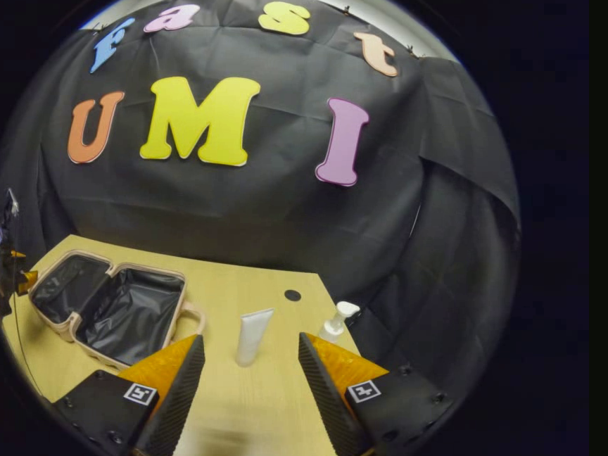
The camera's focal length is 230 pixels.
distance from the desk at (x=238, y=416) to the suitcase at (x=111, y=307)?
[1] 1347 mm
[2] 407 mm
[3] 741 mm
[2]
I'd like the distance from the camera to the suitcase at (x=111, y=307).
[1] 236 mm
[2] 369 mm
[2]
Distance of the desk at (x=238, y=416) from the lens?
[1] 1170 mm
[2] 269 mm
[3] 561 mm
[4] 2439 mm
[2]
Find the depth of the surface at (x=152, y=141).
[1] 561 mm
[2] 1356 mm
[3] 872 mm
[1]
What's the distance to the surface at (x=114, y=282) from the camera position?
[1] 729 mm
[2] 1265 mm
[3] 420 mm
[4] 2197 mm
[3]
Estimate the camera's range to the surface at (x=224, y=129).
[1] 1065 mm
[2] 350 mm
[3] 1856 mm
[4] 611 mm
[4]
